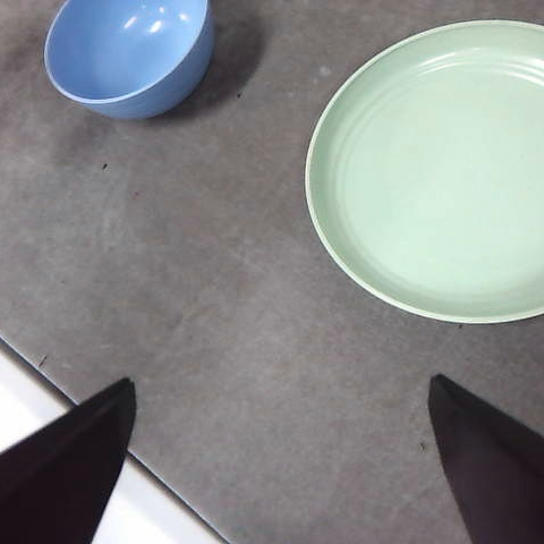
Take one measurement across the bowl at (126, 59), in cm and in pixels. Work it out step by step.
True span ≈ 12.6 cm
Opposite edges: (44, 59), (210, 59)
Span in pixels = 210 − 44 = 166 px
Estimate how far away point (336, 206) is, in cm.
33.7
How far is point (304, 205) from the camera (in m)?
0.35
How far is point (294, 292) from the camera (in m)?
0.34
